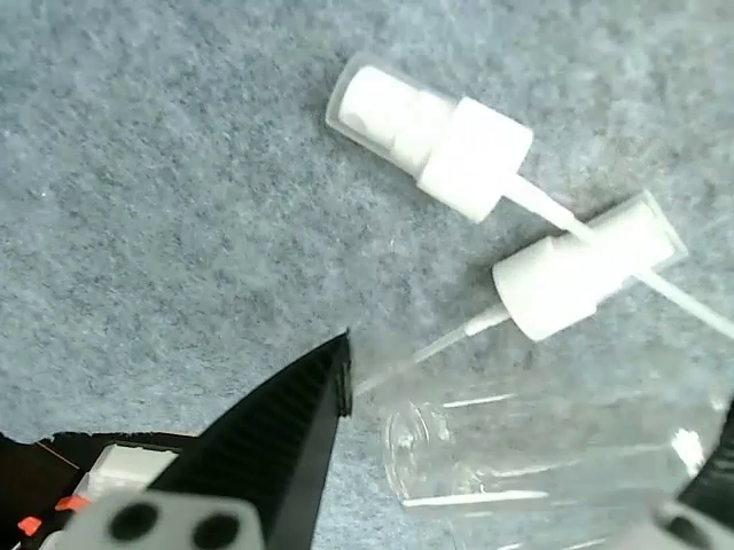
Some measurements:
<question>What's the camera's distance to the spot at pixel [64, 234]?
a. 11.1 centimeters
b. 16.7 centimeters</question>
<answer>b</answer>
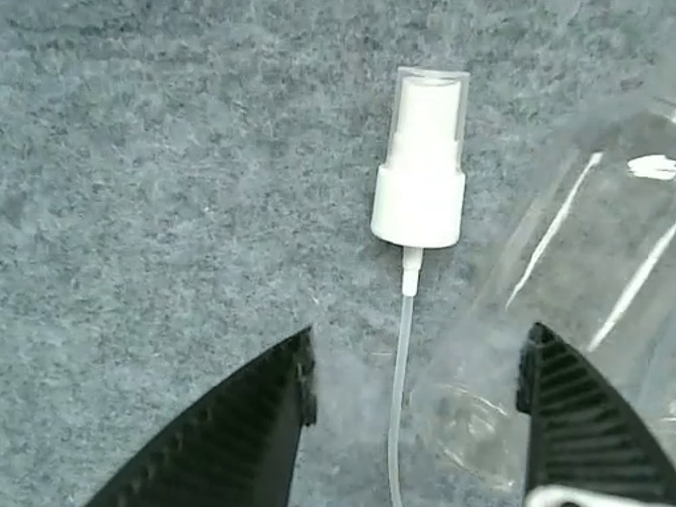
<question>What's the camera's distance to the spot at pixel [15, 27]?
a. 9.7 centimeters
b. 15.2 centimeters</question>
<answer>b</answer>
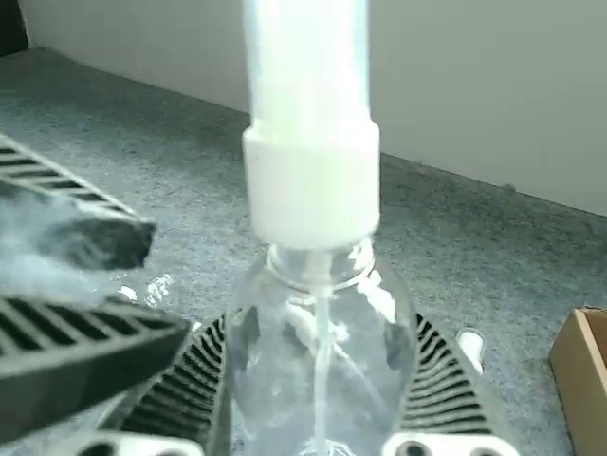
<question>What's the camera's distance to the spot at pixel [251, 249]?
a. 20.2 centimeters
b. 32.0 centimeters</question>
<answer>b</answer>
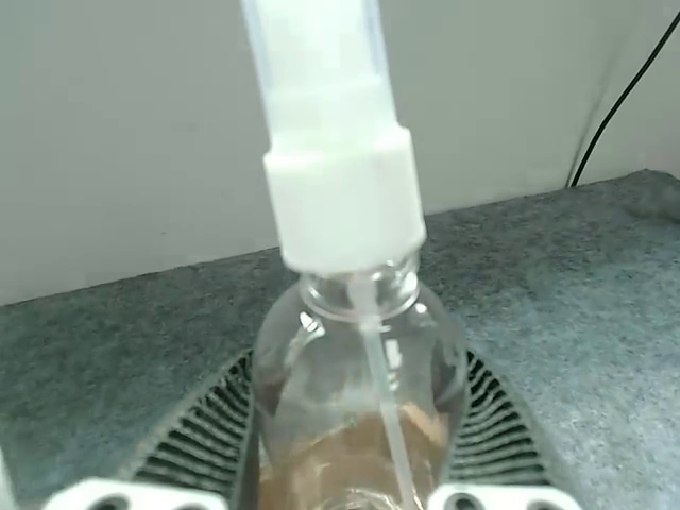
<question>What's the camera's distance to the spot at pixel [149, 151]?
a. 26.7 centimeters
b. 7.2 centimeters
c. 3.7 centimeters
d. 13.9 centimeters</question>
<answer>a</answer>
